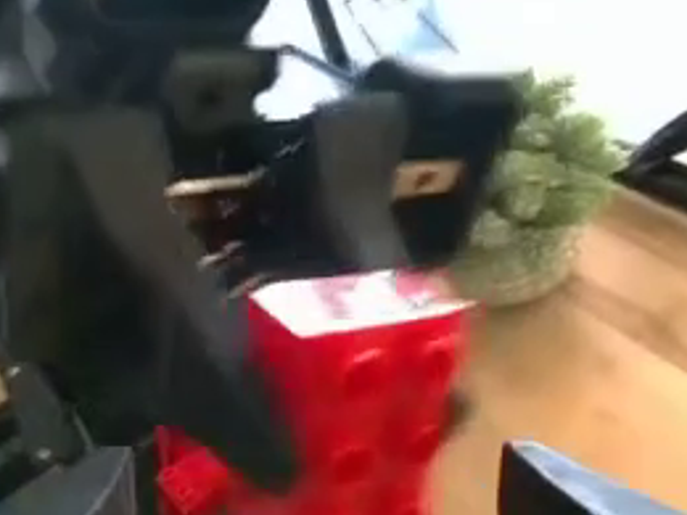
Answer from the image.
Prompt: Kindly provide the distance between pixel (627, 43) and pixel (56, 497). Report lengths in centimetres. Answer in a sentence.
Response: I get 248.8 cm.

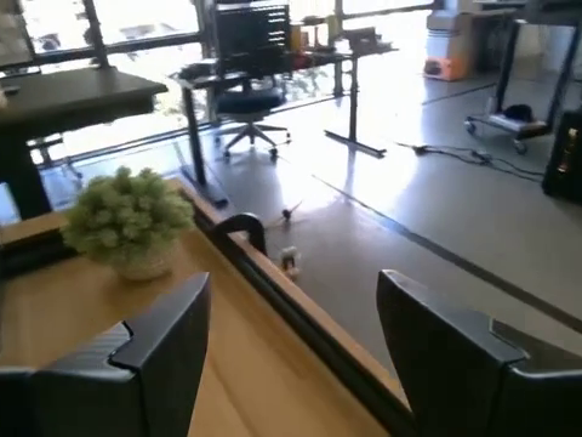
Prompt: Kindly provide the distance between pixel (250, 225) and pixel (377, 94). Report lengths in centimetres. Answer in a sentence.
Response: I get 438.7 cm.

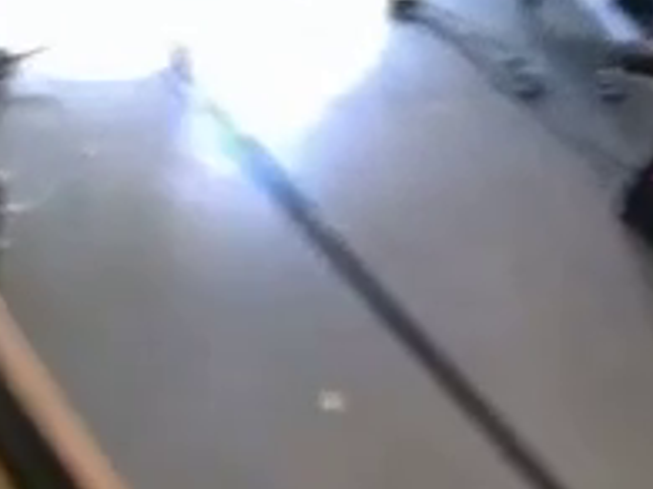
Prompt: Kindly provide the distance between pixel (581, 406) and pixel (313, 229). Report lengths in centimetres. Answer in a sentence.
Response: I get 66.1 cm.

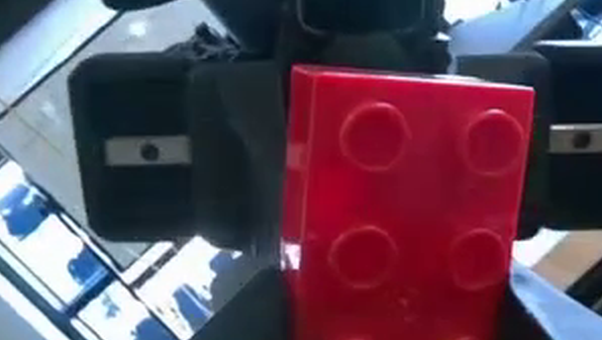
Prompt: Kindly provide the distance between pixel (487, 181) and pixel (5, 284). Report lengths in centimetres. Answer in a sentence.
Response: I get 361.4 cm.

